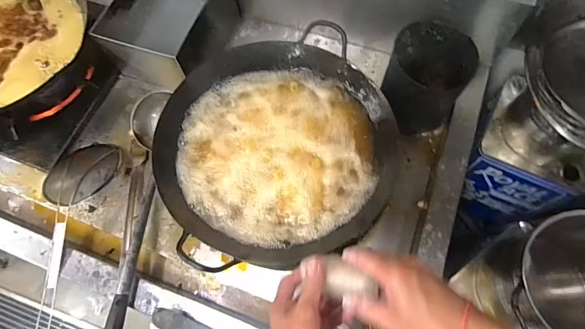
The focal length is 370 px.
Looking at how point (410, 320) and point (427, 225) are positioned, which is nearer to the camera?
point (410, 320)

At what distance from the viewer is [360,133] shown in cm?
70.8

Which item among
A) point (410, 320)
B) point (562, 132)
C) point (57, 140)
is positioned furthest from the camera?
point (57, 140)

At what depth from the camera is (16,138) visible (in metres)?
0.844

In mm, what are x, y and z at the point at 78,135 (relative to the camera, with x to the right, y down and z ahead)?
(-493, -68, 845)

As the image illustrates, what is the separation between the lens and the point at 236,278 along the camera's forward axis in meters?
0.733

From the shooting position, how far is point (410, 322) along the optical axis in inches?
14.08

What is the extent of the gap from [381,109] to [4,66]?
2.732 ft

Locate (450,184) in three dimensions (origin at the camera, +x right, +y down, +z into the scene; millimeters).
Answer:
(311, 40, 721)

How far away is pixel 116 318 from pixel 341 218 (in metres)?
0.425

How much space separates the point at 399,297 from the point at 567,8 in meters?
0.676

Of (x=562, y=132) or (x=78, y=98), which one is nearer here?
(x=562, y=132)

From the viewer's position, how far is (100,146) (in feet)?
2.742

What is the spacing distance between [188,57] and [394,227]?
54.6 centimetres

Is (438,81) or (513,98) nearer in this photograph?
(438,81)

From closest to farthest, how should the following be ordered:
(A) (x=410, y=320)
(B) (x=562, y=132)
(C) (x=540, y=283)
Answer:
1. (A) (x=410, y=320)
2. (B) (x=562, y=132)
3. (C) (x=540, y=283)

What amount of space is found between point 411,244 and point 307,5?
61.2 cm

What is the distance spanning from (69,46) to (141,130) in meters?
0.262

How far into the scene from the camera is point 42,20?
87.2 cm

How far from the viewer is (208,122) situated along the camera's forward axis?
731 millimetres

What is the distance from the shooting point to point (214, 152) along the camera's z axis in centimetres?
70.6

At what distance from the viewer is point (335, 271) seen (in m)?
0.431

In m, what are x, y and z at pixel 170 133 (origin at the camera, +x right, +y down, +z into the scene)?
(-0.230, -0.058, 0.693)
